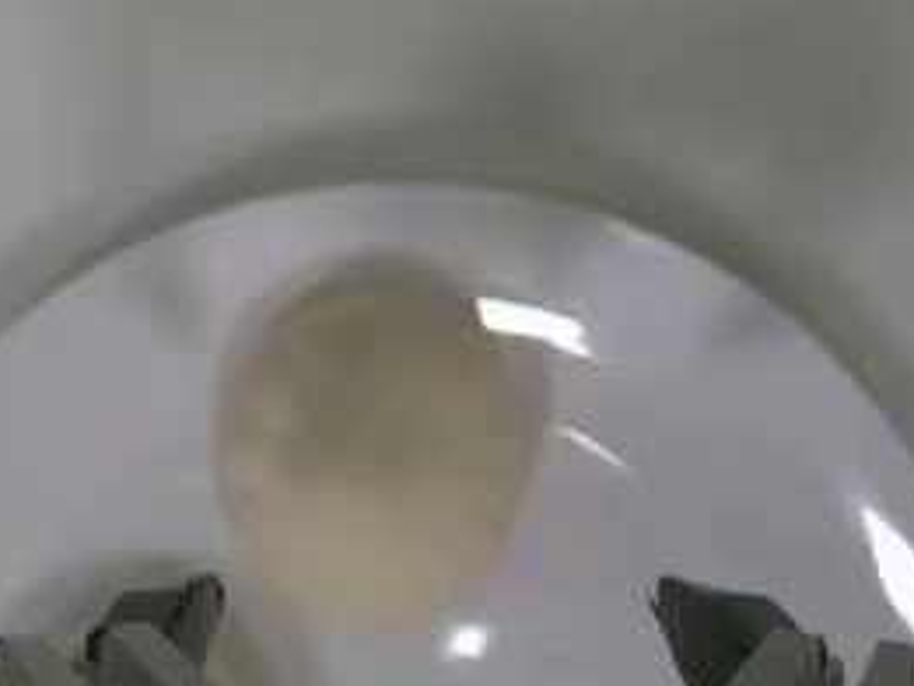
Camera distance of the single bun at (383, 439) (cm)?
30.2
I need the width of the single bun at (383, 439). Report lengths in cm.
8.6
